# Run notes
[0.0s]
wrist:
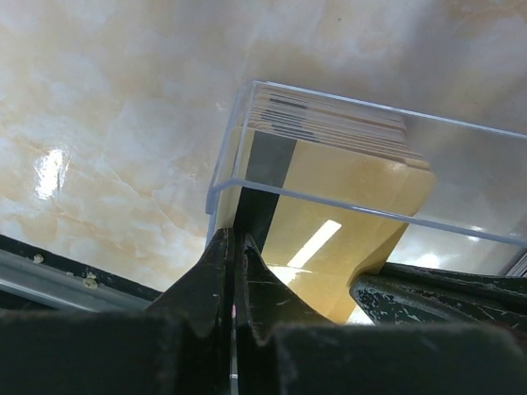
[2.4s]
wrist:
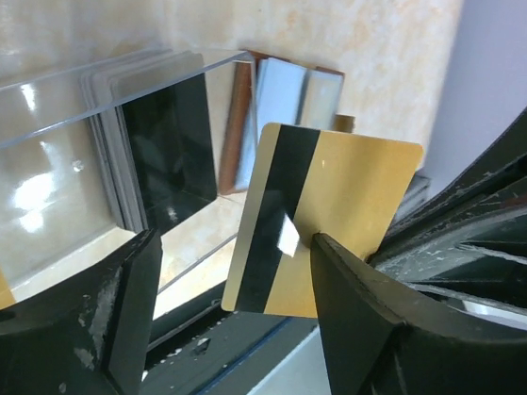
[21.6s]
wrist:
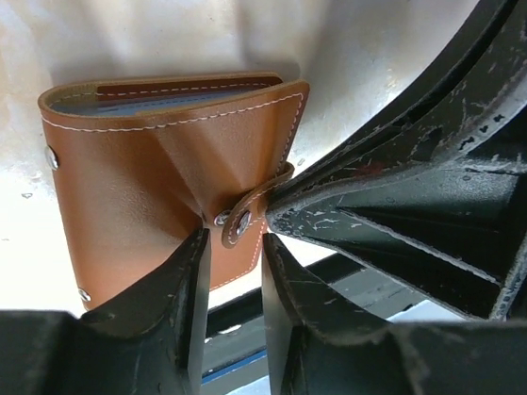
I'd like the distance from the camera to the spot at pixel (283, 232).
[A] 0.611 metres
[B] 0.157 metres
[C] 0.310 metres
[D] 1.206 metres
B

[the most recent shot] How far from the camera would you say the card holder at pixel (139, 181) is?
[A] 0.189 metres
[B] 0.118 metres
B

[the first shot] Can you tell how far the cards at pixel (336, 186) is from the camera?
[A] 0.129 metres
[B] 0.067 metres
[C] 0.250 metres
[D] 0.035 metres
A

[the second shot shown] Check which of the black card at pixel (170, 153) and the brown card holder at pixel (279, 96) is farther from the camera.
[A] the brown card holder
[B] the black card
A

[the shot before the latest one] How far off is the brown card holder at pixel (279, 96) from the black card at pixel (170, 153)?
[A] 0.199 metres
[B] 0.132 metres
B

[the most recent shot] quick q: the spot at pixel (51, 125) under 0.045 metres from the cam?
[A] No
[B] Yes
A

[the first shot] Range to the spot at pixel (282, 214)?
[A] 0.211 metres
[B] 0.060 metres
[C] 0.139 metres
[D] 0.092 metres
C

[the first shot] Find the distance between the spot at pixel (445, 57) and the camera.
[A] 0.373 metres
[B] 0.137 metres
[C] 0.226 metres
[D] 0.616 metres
B

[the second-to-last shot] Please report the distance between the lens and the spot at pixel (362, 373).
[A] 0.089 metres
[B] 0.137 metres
A

